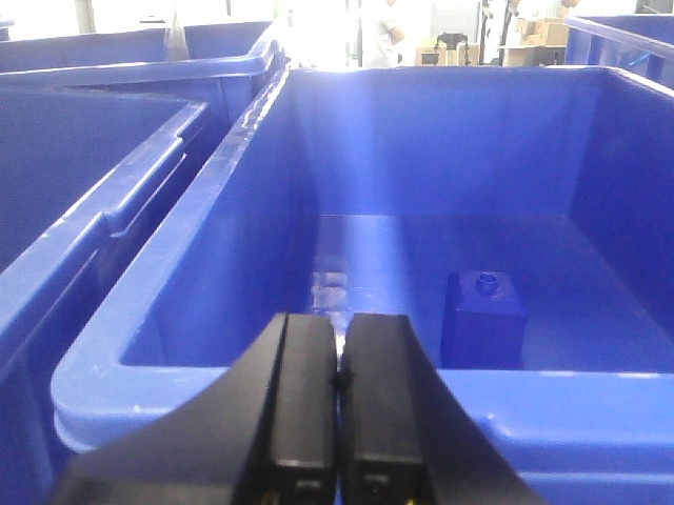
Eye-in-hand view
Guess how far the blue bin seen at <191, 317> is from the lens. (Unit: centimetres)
About 20.9 centimetres from the camera.

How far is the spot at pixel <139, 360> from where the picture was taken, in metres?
Maybe 0.161 metres.

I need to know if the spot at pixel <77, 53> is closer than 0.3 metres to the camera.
No

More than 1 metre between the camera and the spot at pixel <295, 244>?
No

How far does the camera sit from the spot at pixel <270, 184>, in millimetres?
Depth: 401 millimetres.

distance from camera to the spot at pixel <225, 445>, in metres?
0.067 metres, roughly.

